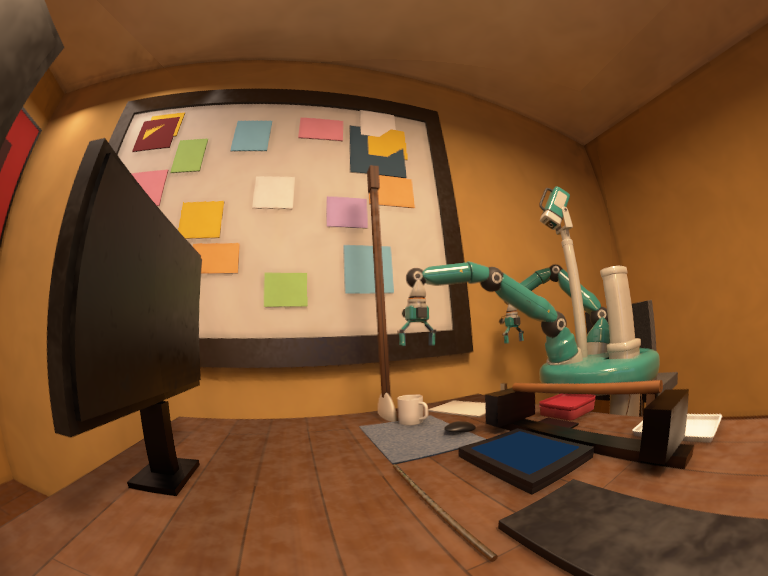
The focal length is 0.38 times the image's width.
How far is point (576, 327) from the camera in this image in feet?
3.550

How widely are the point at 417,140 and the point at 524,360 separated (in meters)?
1.559

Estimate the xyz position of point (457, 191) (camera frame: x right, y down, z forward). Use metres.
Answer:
(0.468, -0.615, 1.747)

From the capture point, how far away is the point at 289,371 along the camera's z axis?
1.253 meters

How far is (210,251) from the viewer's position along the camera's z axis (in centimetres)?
119.3

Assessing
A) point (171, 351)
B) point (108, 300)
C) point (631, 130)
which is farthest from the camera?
point (631, 130)

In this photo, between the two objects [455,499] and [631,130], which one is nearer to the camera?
[455,499]

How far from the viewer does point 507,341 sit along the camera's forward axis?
1.360 m

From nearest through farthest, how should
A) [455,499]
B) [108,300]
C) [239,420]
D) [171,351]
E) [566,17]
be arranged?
1. [108,300]
2. [455,499]
3. [171,351]
4. [239,420]
5. [566,17]

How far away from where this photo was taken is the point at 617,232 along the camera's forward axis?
7.557ft

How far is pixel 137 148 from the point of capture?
112.4cm

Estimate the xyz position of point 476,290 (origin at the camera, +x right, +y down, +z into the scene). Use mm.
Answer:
(540, 15, 1641)

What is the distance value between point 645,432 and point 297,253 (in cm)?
140.2

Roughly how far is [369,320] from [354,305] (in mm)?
101

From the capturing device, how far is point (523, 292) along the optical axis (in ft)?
3.238

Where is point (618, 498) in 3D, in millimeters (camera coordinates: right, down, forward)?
(357, 321, 255)

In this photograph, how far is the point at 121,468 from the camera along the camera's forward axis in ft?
1.267

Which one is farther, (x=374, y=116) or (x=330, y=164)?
(x=374, y=116)

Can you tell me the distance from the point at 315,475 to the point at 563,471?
52.8 centimetres

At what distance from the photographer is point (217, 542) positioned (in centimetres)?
26.2

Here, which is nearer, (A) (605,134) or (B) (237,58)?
(B) (237,58)

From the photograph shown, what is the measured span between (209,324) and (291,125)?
1176 mm

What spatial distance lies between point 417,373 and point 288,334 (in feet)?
2.194
